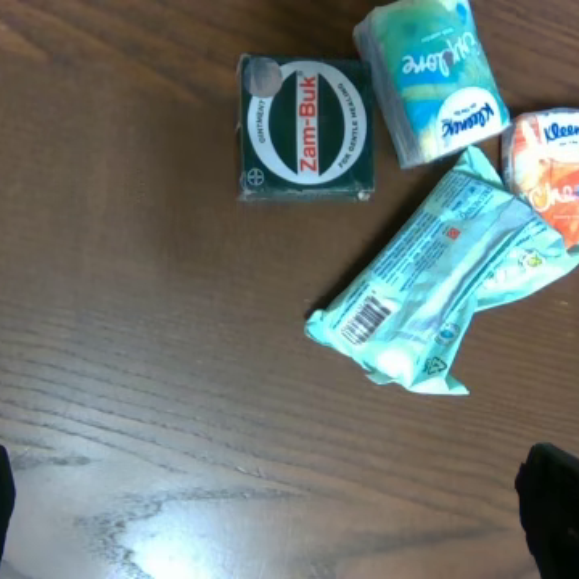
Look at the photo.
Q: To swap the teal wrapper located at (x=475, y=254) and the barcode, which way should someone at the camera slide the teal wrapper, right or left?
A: left
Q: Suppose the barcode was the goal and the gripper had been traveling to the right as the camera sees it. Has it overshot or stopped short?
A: stopped short
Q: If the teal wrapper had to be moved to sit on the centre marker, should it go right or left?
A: left
